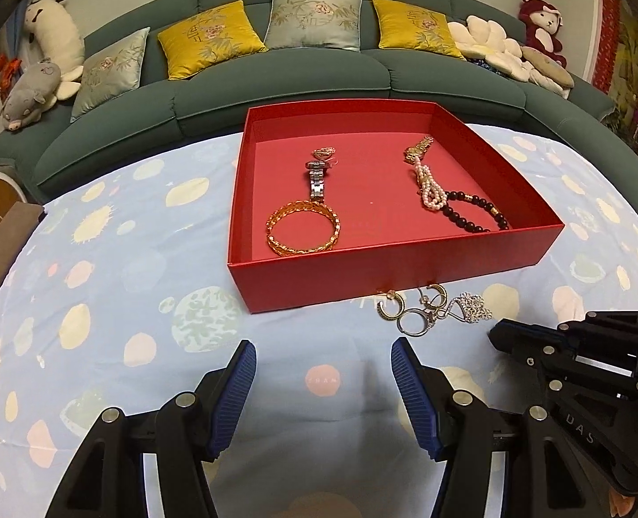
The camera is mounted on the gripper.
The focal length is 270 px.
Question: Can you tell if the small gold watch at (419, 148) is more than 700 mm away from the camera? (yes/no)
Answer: No

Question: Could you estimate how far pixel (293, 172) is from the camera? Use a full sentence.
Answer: Pixel (293, 172) appears at a camera distance of 265 mm.

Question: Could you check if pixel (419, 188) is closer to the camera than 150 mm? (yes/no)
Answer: No

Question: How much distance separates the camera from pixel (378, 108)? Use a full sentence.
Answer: Pixel (378, 108) lies at roughly 298 mm from the camera.

